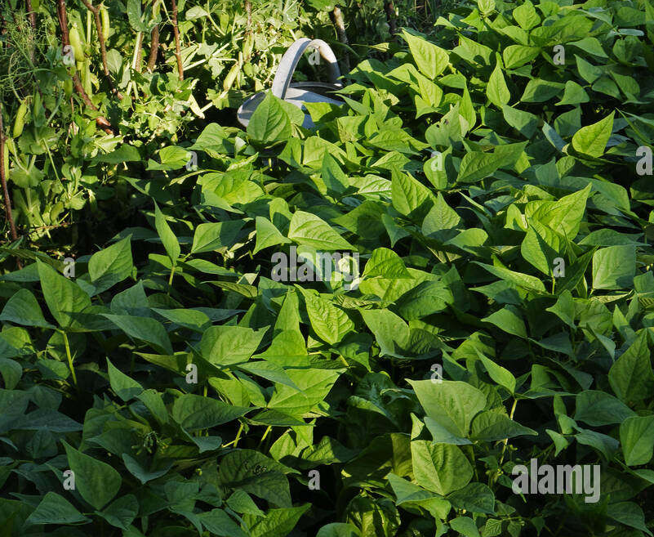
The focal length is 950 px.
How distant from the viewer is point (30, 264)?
8.56ft

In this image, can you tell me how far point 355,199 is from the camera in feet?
8.31

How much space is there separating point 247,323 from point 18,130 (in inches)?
43.2

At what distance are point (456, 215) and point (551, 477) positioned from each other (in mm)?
786

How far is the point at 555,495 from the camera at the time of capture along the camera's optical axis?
5.82ft

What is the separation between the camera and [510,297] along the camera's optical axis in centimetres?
212

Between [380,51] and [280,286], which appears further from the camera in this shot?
[380,51]

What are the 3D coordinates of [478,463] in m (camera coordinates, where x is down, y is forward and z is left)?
(0.36, 1.75, -0.28)

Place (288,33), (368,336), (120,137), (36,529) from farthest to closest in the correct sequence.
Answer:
(288,33) → (120,137) → (368,336) → (36,529)

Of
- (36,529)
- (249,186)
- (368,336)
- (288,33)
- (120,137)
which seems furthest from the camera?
(288,33)

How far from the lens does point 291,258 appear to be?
2.25 meters

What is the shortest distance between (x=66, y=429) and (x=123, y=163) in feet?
4.85

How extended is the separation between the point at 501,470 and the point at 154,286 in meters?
0.94

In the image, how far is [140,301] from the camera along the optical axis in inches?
81.1

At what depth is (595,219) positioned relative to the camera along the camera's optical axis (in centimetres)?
258

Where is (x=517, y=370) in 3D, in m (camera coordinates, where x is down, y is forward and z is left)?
(0.23, 2.14, -0.43)

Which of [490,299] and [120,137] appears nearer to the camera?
[490,299]

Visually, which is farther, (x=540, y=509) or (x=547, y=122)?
(x=547, y=122)

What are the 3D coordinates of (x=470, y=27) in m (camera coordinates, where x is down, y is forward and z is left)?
(-0.89, 3.59, -0.53)

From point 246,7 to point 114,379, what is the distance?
2.03 meters

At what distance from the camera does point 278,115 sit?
2788 millimetres

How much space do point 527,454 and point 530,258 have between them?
1.61 feet

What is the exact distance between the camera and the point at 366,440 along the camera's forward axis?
1818 mm
